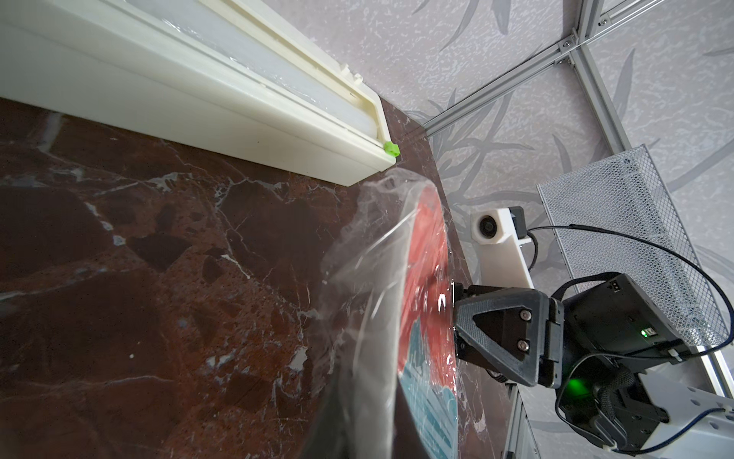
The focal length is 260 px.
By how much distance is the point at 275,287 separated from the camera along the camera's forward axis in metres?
0.222

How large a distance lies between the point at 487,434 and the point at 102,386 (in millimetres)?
566

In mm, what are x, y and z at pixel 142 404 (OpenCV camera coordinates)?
(-120, 89, 139)

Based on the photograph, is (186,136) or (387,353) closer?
(387,353)

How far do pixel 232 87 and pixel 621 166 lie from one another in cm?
72.7

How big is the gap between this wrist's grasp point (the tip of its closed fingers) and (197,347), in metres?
0.131

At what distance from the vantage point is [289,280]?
23.4 cm

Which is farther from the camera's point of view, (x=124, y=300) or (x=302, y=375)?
(x=302, y=375)

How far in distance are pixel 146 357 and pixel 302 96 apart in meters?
0.188

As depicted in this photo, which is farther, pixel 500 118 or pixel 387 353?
pixel 500 118

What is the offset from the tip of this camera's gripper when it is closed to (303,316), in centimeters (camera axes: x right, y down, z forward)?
(-5.7, 2.5, 14.0)

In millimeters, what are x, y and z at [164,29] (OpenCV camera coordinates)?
(-99, -92, 126)

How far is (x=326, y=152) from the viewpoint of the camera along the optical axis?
24.8 centimetres

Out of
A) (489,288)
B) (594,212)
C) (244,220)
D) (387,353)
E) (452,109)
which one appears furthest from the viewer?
(452,109)

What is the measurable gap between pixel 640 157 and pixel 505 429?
0.593m

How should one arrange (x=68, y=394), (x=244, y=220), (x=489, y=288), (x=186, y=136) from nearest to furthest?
(x=68, y=394)
(x=186, y=136)
(x=244, y=220)
(x=489, y=288)

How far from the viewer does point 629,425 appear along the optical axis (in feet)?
0.786

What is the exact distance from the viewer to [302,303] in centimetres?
23.8

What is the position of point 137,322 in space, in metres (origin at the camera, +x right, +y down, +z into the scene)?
(-0.130, 0.050, 0.146)

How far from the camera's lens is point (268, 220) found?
9.27 inches

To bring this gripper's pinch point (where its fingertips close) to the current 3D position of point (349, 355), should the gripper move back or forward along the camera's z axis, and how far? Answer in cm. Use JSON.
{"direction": "back", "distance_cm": 2.9}

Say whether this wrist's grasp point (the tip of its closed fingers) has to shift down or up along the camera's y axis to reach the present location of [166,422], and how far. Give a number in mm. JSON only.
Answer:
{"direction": "down", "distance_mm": 51}

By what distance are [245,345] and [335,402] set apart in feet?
0.474

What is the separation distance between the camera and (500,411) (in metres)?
0.556

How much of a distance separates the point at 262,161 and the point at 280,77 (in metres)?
0.074

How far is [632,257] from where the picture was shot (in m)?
0.551

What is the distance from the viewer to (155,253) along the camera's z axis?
16.2 cm
